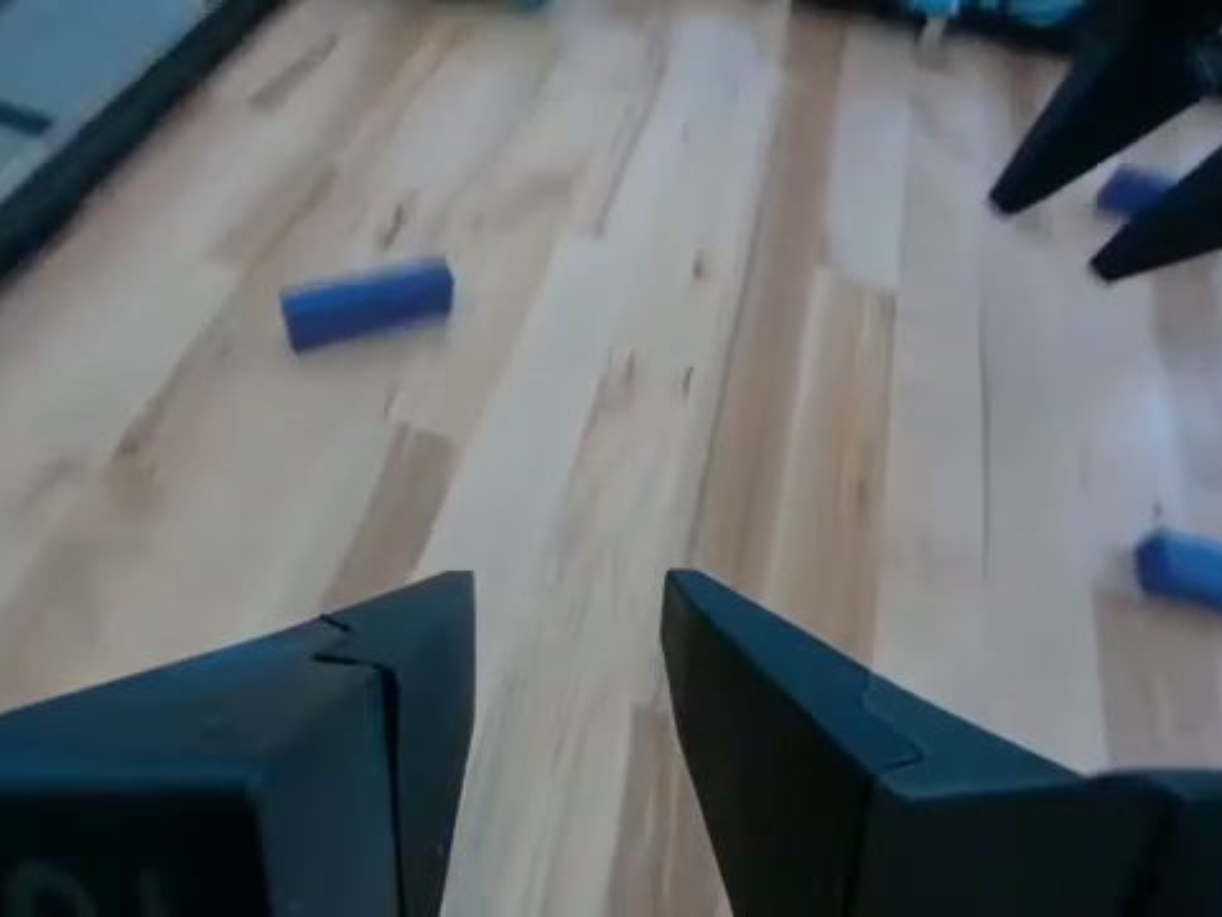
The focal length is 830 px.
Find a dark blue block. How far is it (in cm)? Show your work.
Pixel: (337, 309)
Edge pixels: (285, 322), (450, 281)
Size in the image = √((450 − 285)² + (322 − 281)²) = 170 px
Real size ≈ 7.5 cm
Depth = focal length × real size / size in the image = 830 × 7.5 / 170 = 36.6 cm
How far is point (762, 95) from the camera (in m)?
0.523
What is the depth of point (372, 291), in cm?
36.2
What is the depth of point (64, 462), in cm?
32.4
